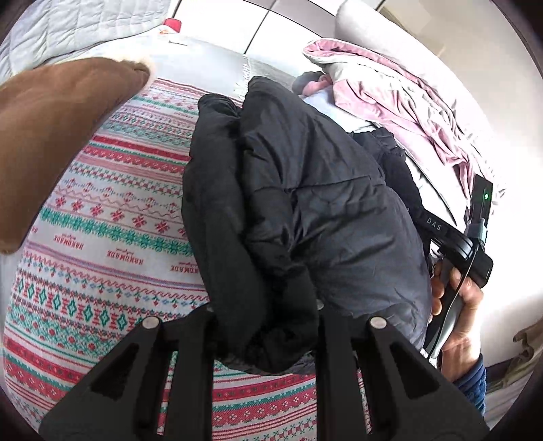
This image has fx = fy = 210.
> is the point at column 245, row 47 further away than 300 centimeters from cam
nope
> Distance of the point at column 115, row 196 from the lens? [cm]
19.8 centimeters
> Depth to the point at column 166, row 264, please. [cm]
19.1 centimeters
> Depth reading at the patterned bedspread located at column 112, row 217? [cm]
18.4 centimeters
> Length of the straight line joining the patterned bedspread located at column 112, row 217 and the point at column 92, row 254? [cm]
4.9 centimeters
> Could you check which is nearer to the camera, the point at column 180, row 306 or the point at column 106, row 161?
the point at column 180, row 306
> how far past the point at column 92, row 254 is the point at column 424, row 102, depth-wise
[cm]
22.9 centimeters
